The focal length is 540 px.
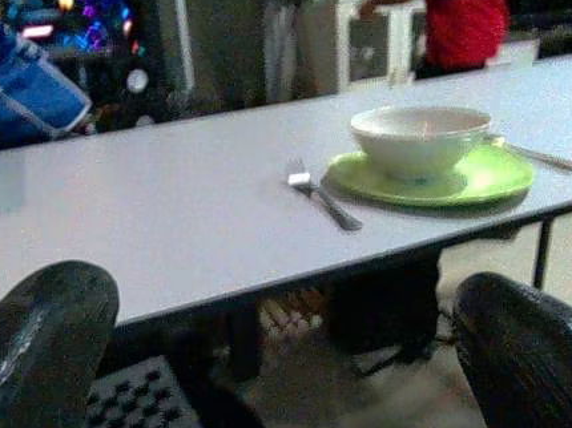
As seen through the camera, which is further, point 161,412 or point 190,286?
point 161,412

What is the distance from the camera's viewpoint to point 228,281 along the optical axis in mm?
423

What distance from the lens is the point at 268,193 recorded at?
1.979 feet

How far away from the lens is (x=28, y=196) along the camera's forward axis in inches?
26.01

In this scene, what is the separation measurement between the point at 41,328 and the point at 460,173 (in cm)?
58.3

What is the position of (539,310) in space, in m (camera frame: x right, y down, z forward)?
(0.037, 0.014, 0.082)

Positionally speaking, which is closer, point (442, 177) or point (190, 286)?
point (190, 286)

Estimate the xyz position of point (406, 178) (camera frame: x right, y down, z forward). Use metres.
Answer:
(0.128, -0.037, 0.594)

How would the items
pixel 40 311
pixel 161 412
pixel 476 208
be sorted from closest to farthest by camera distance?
pixel 40 311
pixel 476 208
pixel 161 412

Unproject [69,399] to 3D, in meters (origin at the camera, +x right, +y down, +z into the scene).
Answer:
(-0.032, 0.028, 0.076)

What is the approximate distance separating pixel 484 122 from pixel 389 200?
0.511 ft

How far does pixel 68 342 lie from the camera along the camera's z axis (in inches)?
3.03

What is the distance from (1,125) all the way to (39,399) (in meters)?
1.05

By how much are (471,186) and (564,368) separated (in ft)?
1.73

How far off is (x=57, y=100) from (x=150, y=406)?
2.006ft

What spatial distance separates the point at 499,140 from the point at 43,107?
80.0cm

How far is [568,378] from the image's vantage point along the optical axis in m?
0.07

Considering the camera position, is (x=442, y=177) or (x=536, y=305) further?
(x=442, y=177)

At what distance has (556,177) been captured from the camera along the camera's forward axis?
1.969 feet

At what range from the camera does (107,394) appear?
0.96m

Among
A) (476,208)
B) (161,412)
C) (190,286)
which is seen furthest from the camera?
(161,412)

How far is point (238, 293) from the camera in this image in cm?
40.6

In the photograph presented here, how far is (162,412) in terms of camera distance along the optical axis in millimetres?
916
